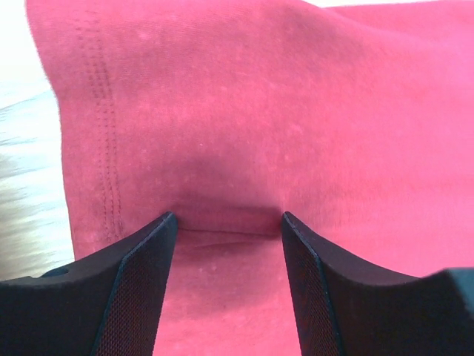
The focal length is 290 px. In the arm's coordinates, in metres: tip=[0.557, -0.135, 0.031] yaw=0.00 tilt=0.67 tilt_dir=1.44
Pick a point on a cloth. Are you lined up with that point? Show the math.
Cloth: pixel (227, 114)
Where the gripper would land if lowered vertically: (225, 213)
Error right in the image ~ 0.002 m
Error up in the image ~ 0.052 m
Image right, in the arm's axes = (cos(yaw), sin(yaw)) = (cos(0.00), sin(0.00)) = (1.000, 0.000)
Image up, in the arm's axes = (-sin(yaw), cos(yaw)) = (0.000, 1.000)
Move = error right * image right + error up * image up = 0.002 * (1.000, 0.000) + 0.052 * (0.000, 1.000) = (0.002, 0.052) m
Goal = tip + move = (0.557, -0.135) + (0.002, 0.052) = (0.559, -0.083) m
Distance to move = sqrt(0.002**2 + 0.052**2) = 0.052 m
Lined up (within 0.02 m)? 0.052 >= 0.02, so no
